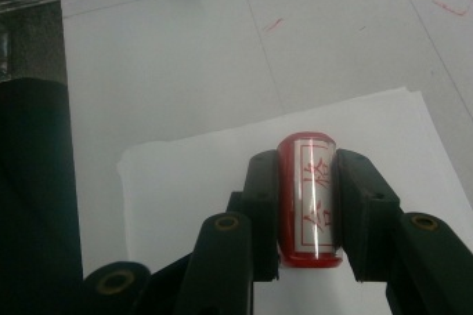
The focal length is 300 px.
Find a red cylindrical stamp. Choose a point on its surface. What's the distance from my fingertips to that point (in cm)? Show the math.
Where the fingertips would meet: at (304, 176), depth ≈ 11.2 cm
Red cylindrical stamp: at (306, 149), depth ≈ 9.3 cm
Ahead = object depth − fingertip depth = 9.3 − 11.2 = -1.9 cm
Right of the fingertips ≈ -0.1 cm
Down from the fingertips ≈ -0.9 cm
Total distance = √(ahead² + right² + down²) = √((-1.9)² + (-0.1)² + (-0.9)²) = 2.1 cm
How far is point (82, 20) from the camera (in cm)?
17.1
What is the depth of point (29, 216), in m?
0.200
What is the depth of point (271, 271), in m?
0.077
